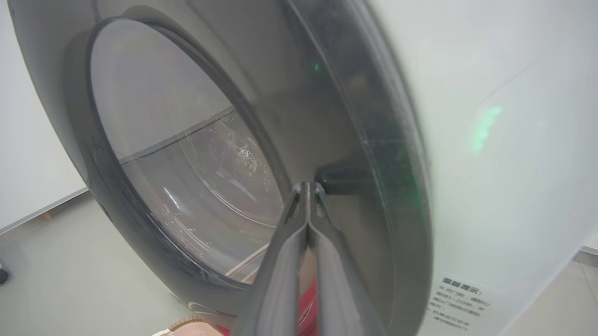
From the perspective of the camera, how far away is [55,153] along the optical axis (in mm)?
768

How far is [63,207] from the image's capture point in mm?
836

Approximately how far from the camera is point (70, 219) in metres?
0.783

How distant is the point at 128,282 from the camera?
1.958ft

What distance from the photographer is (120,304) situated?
21.62 inches

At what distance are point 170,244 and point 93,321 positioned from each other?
428 millimetres

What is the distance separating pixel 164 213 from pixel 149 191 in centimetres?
3.9

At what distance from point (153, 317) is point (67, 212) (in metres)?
0.611

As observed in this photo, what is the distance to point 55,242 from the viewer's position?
697 millimetres

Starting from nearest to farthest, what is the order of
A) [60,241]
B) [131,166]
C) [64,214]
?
[131,166] → [60,241] → [64,214]

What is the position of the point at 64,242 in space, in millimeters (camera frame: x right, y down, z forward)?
(-735, 239, 698)

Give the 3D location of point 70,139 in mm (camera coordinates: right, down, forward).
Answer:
(-274, -33, 269)

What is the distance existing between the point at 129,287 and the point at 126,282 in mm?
23

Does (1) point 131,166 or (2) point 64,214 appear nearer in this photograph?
(1) point 131,166

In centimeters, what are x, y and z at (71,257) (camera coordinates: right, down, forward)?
(-66.8, 26.8, 65.3)

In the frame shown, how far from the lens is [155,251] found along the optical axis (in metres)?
0.327

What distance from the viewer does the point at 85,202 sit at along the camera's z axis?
859 mm

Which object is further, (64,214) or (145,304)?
(64,214)

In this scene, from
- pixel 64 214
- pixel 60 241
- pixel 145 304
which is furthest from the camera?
pixel 64 214

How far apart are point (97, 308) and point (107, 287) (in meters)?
0.058

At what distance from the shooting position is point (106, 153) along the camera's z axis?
0.288 metres

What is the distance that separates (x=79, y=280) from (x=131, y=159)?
1.849 feet
